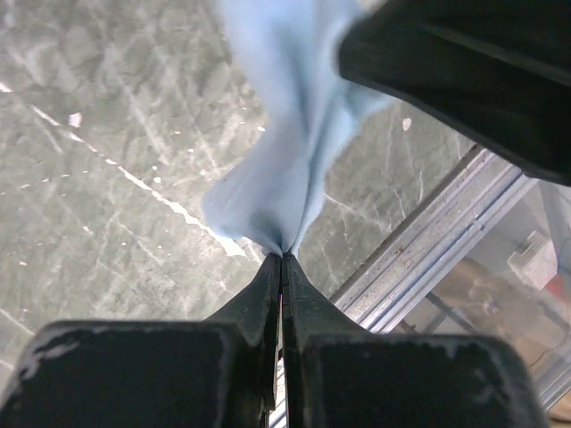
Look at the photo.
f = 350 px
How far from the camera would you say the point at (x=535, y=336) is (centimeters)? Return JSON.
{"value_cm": 53.1}
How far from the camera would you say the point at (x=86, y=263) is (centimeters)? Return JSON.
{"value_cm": 24.8}
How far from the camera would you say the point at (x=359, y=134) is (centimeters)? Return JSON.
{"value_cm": 28.0}
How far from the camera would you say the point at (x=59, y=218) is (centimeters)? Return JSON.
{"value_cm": 23.0}
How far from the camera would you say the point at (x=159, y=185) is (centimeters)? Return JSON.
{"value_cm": 24.4}
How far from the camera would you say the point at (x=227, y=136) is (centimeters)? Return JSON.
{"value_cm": 24.7}
